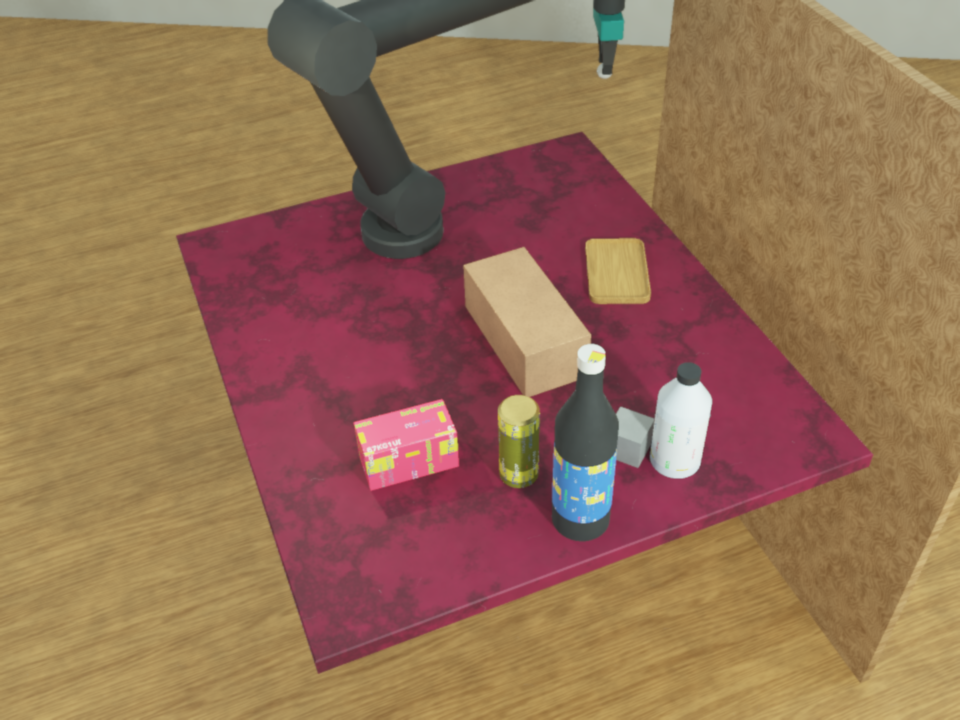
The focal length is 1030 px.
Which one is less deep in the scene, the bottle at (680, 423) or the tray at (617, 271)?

the bottle

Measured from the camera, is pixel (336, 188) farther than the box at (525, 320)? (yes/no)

yes

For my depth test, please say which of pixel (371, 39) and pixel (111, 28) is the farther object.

pixel (111, 28)

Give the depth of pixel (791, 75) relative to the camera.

1.64 m

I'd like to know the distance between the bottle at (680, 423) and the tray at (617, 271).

0.45 m

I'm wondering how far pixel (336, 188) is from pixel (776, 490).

2.14 m

